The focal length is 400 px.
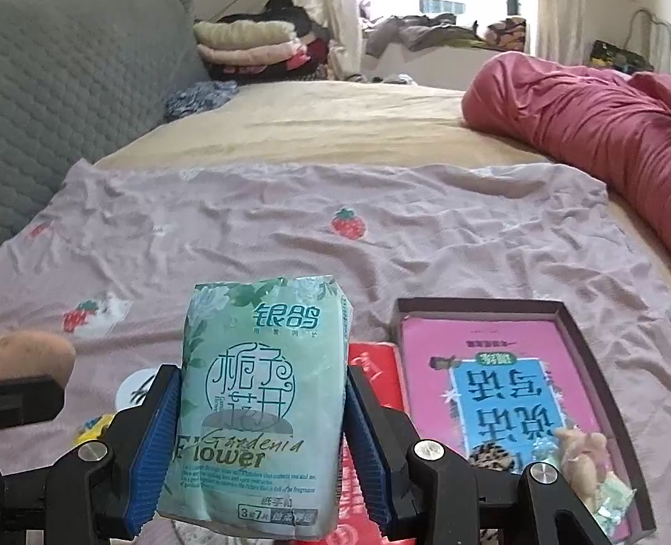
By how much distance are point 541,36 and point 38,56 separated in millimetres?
3073

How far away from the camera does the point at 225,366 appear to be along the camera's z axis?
10.1 cm

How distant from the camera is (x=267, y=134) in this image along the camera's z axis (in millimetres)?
1019

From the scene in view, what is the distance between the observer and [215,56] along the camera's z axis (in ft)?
5.57

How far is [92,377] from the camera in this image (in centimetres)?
34.7

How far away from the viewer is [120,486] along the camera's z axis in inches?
2.49

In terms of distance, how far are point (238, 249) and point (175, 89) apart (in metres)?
1.21

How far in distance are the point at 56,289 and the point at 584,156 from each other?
3.755 feet

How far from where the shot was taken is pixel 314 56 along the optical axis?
6.345ft

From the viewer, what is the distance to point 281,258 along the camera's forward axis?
1.792 ft

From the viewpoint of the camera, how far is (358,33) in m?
2.33

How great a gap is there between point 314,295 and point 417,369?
298 millimetres

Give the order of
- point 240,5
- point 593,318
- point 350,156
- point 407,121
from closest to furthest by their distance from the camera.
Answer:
point 593,318 → point 350,156 → point 407,121 → point 240,5

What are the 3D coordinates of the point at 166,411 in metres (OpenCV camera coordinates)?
(-0.043, 0.037, 0.091)

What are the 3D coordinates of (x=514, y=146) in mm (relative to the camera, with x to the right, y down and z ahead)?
(530, -354, 1022)

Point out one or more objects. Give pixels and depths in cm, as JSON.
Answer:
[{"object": "red box", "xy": [356, 529], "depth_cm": 18.5}, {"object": "leopard scrunchie", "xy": [493, 458], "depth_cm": 27.0}, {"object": "green tissue pack", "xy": [265, 404], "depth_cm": 9.9}, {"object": "open tray", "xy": [567, 320], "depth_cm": 42.0}]

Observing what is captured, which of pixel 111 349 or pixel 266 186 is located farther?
pixel 266 186

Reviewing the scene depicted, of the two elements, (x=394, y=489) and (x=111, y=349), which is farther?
(x=111, y=349)
